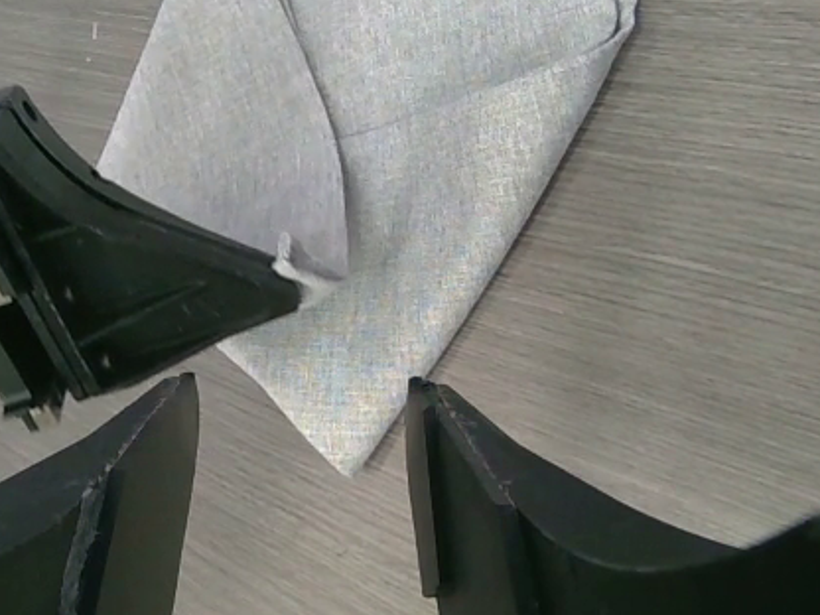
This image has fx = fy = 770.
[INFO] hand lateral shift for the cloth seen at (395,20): right 4 cm
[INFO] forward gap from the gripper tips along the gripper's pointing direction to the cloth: 25 cm
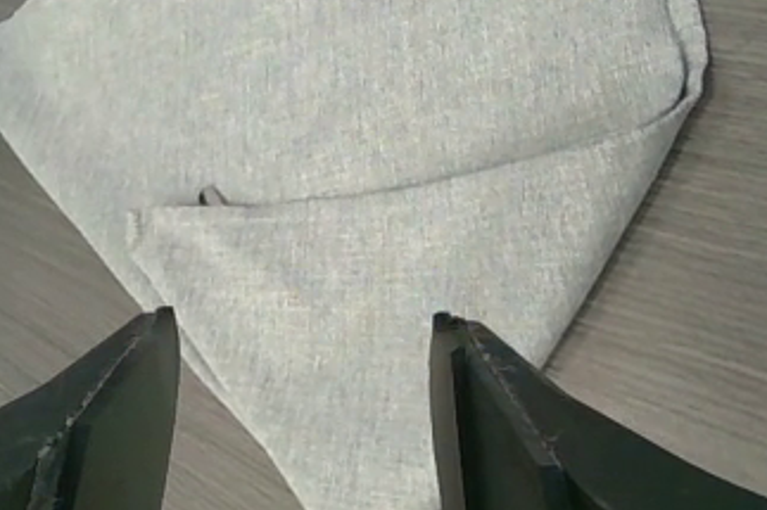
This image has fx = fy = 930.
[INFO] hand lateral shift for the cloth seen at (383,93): right 3 cm
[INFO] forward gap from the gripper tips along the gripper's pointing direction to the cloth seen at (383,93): 22 cm
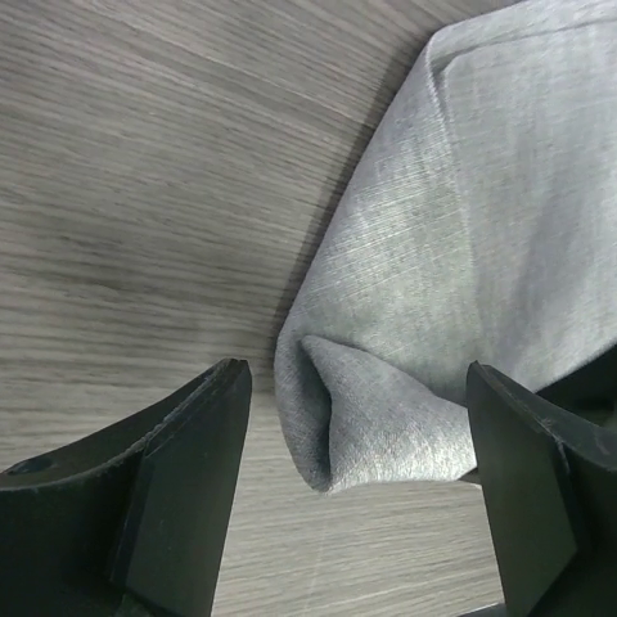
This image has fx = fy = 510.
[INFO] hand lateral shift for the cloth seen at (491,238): right 6 cm
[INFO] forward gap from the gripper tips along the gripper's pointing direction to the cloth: 9 cm
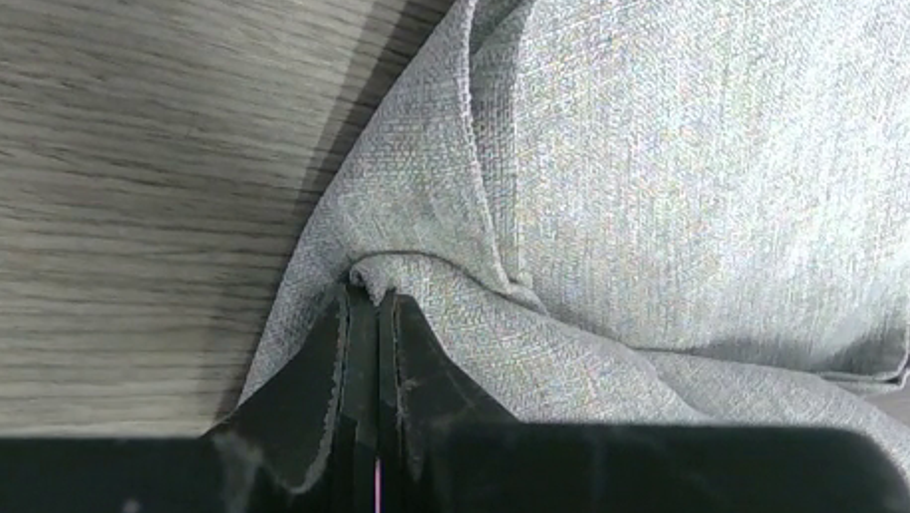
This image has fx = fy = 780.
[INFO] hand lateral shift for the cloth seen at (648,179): right 6 cm
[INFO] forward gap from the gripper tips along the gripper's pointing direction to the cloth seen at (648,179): 4 cm
